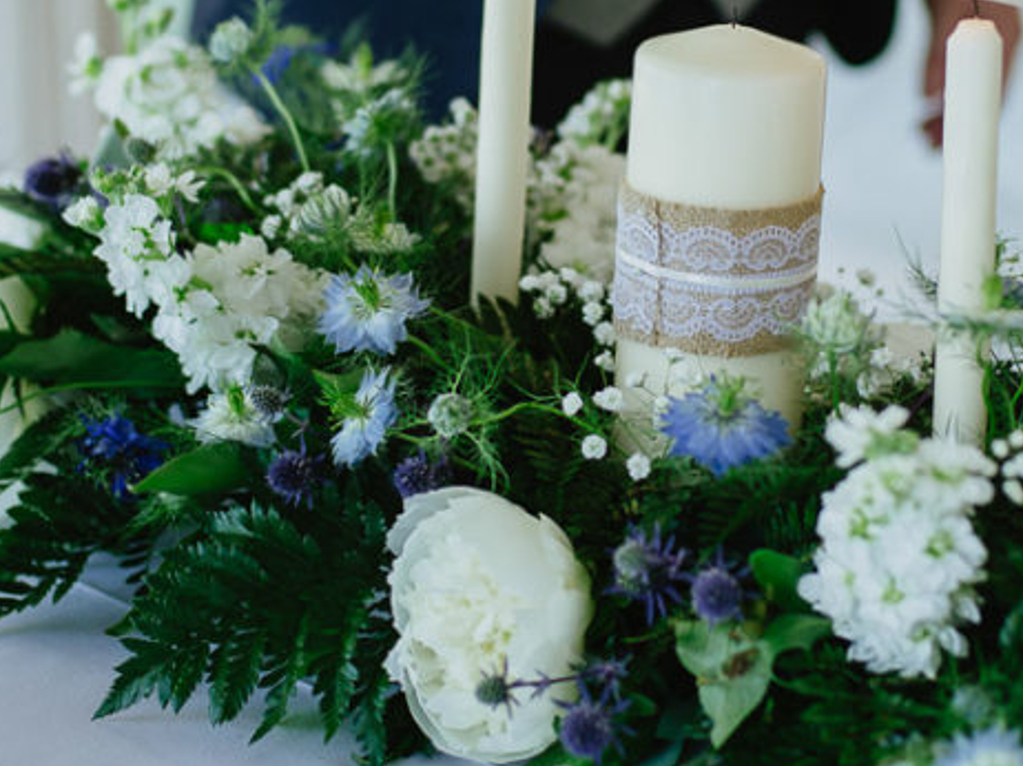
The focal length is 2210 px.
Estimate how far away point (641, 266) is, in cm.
75.5
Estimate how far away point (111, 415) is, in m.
0.81
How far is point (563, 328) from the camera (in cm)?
83.3
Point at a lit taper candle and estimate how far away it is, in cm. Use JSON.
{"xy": [966, 209], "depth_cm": 70.2}
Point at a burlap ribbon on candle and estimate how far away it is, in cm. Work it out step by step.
Location: (714, 273)
Edges: (612, 280), (815, 268)
Apparent size = sqrt((815 - 612)^2 + (280 - 268)^2) = 203 px
Physical size: about 6.9 cm
Depth = focal length * physical size / apparent size = 2210 * 6.9 / 203 = 75.1 cm
